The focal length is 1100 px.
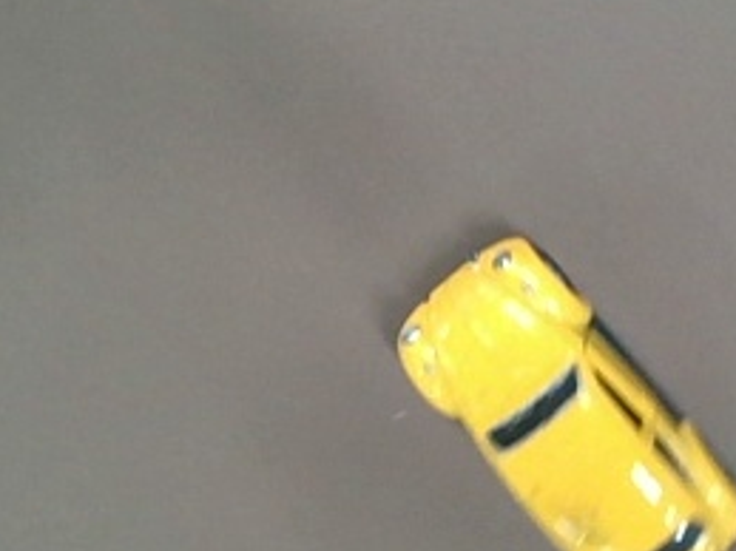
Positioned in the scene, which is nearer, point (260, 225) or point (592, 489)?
point (592, 489)

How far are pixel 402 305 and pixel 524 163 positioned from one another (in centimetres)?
5.2

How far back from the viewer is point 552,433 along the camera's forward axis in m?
0.267

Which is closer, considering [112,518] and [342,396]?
[342,396]

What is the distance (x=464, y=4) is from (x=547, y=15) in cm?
2.2

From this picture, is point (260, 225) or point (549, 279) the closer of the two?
point (549, 279)

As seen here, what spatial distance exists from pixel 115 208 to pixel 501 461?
12.8 centimetres

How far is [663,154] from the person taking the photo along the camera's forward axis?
0.923 ft

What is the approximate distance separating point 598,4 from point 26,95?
15.7cm

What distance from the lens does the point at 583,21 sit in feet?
0.914

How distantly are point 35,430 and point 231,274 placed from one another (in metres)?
0.076

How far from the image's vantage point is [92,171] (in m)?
0.312

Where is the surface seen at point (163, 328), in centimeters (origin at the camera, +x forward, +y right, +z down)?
(31.8, -5.6, 1.4)

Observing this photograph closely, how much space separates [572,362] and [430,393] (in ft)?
0.129

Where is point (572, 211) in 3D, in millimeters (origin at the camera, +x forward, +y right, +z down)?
(289, 55, -17)

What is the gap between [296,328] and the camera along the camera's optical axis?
310mm

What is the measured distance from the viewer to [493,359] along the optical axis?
273 mm

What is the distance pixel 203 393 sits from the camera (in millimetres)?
320

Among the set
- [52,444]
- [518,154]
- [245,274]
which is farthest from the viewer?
[52,444]

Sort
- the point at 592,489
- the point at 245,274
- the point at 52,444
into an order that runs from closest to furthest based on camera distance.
the point at 592,489, the point at 245,274, the point at 52,444

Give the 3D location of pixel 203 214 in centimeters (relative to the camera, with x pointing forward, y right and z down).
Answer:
(30.9, -4.4, -1.7)

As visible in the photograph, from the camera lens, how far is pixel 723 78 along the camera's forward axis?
274mm

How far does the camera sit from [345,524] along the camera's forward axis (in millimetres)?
320
